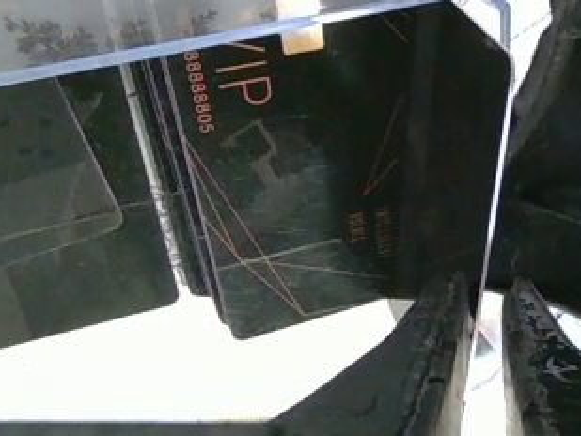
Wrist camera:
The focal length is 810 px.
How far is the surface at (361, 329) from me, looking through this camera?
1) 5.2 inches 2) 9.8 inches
2)
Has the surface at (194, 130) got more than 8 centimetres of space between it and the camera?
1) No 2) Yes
2)
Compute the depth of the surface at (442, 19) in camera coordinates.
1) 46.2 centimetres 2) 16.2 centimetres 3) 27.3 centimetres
2)
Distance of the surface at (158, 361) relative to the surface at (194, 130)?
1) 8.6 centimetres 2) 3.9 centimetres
1)
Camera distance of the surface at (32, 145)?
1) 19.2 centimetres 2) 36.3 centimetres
1)
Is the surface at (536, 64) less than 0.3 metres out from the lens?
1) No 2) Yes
2)
